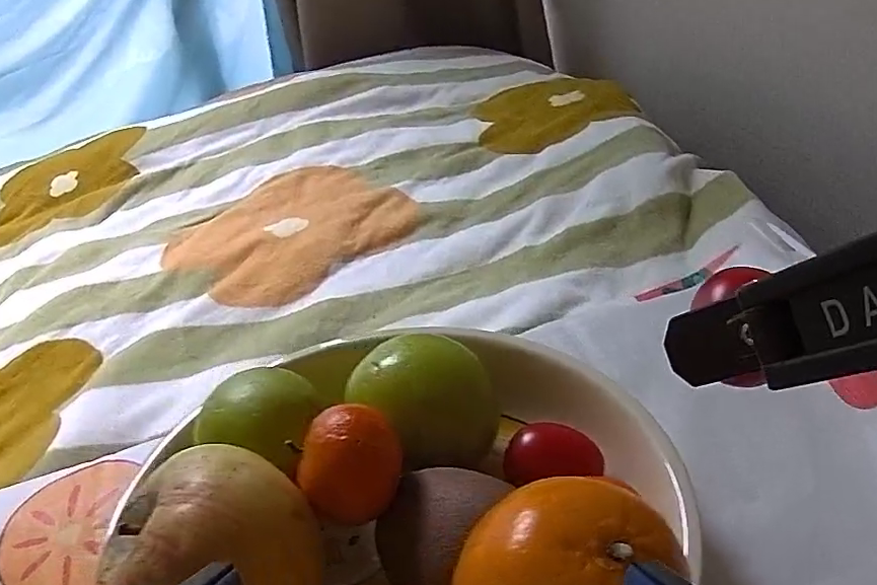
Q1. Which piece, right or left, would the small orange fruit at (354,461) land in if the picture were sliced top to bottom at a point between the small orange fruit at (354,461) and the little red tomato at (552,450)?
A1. left

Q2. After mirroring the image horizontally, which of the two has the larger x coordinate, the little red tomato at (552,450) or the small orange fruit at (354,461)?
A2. the small orange fruit

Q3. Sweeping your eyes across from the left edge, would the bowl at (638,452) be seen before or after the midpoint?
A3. after

